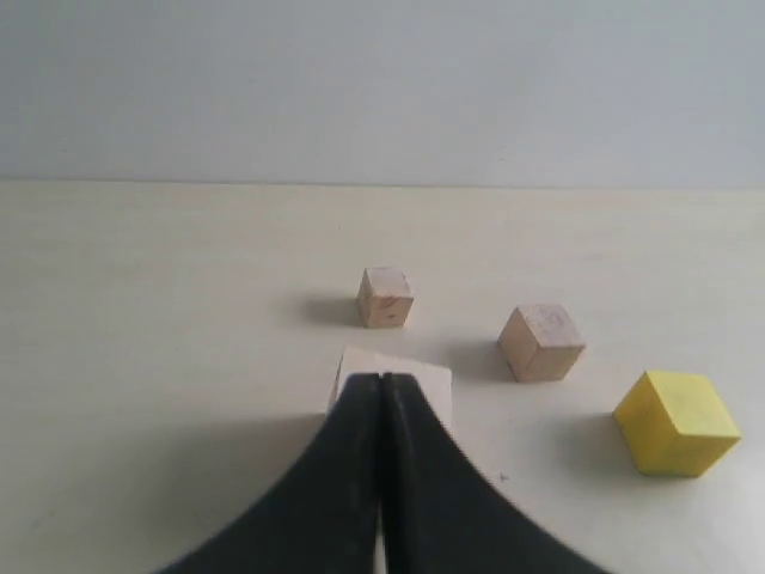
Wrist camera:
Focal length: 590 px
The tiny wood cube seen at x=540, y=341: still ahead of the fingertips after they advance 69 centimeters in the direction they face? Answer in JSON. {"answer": false}
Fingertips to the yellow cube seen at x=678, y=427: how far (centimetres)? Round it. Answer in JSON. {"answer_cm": 42}
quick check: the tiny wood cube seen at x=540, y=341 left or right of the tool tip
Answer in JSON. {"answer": "right"}
